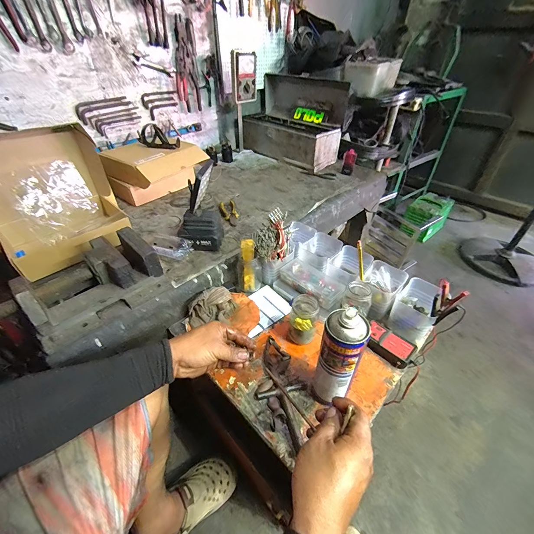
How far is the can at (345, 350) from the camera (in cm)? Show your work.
Edge pixels: (349, 307), (329, 404)
Physical size parallel to the image plane: about 16.2 cm
Size in pixels = sqrt((349 - 329)^2 + (404 - 307)^2) = 99 px
Focal length: about 270 px
Depth = focal length * physical size / size in pixels = 270 * 16.2 / 99 = 44.2 cm
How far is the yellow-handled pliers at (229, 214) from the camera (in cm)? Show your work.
Edge pixels: (223, 202), (232, 226)
Physical size parallel to the image plane: about 8.2 cm
Size in pixels = sqrt((232 - 223)^2 + (226 - 202)^2) = 26 px
Depth = focal length * physical size / size in pixels = 270 * 8.2 / 26 = 85.2 cm
